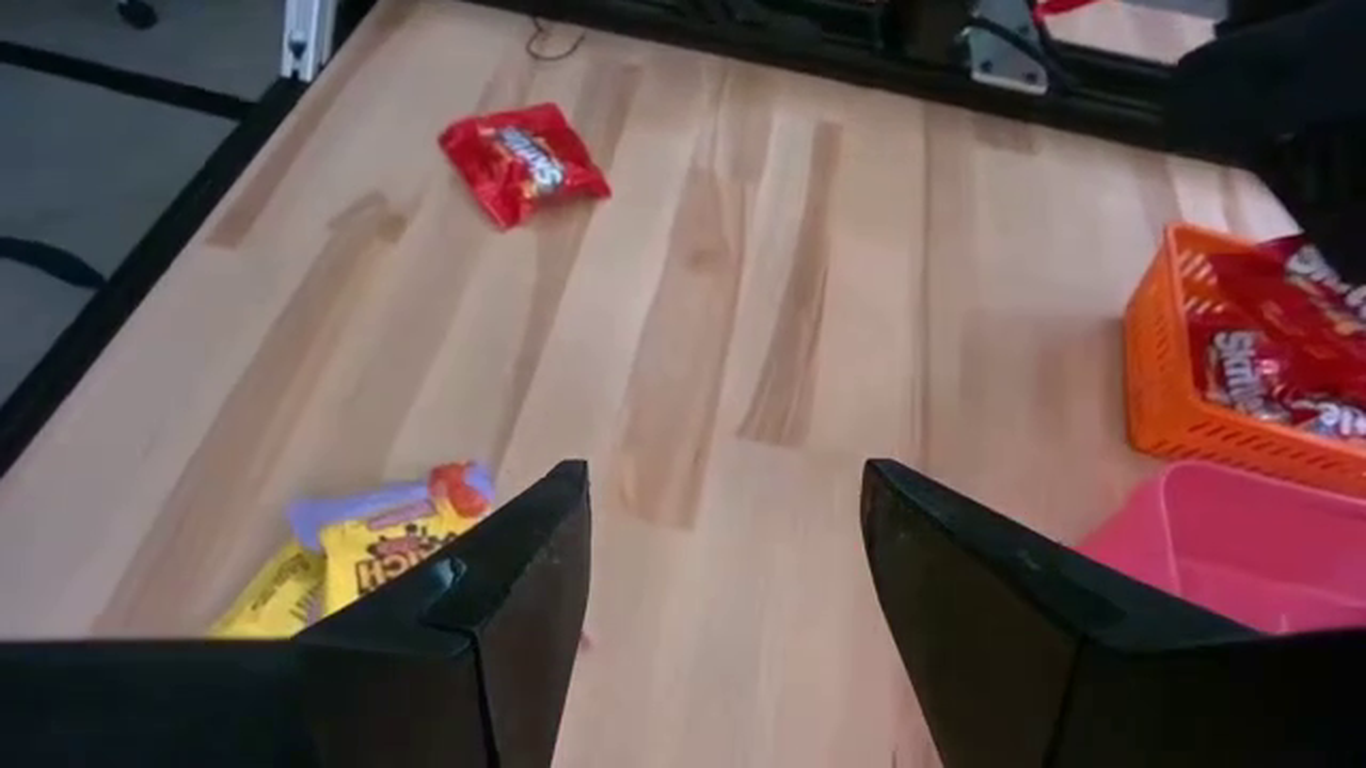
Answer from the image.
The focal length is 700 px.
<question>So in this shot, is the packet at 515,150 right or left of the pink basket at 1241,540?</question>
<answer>left</answer>
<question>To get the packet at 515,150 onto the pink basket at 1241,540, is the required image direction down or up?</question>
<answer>down</answer>
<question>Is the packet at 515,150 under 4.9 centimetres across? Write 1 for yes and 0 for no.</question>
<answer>0</answer>
